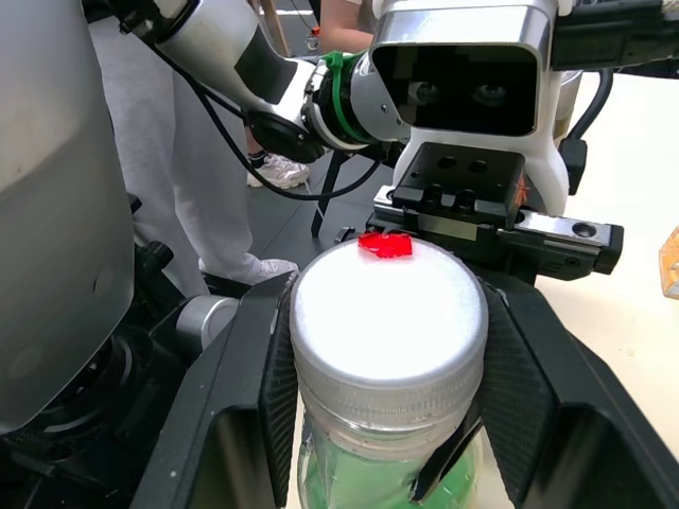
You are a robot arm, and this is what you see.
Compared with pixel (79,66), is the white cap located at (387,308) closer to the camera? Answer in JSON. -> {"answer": true}
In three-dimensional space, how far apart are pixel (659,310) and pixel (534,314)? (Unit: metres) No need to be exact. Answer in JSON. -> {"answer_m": 0.31}
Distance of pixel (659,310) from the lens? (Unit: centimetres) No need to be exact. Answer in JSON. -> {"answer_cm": 30}
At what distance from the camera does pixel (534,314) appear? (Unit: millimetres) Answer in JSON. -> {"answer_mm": 73}
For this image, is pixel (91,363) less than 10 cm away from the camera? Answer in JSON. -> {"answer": false}
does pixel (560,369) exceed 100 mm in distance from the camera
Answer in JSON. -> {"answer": false}
